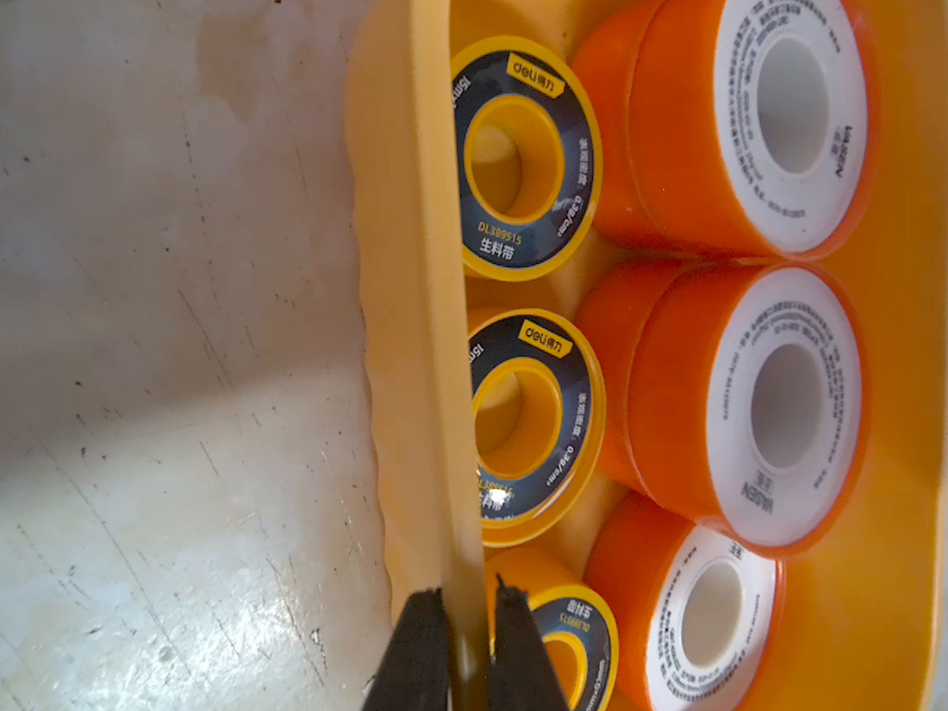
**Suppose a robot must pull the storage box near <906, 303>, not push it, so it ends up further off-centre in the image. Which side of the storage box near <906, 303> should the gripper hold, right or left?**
right

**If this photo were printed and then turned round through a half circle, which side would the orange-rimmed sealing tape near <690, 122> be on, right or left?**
left

